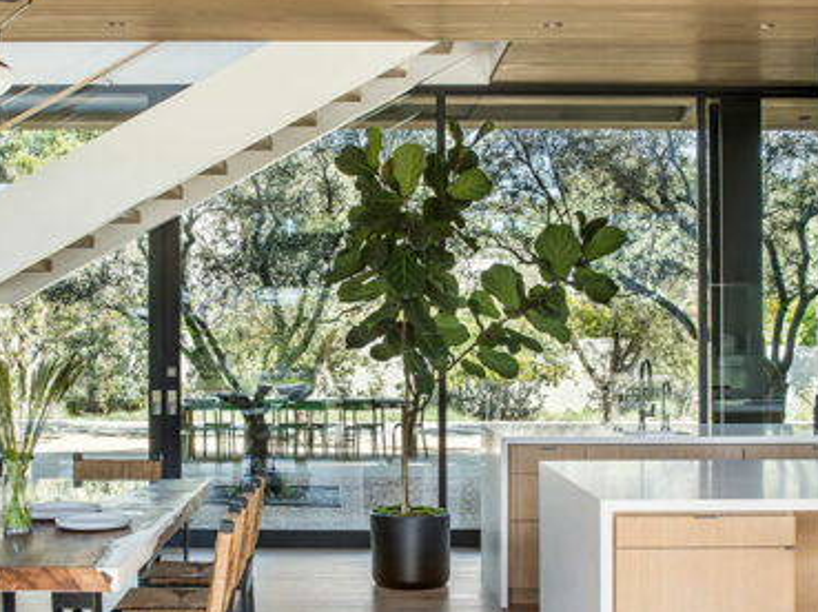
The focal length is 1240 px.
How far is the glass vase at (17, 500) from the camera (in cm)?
421.1
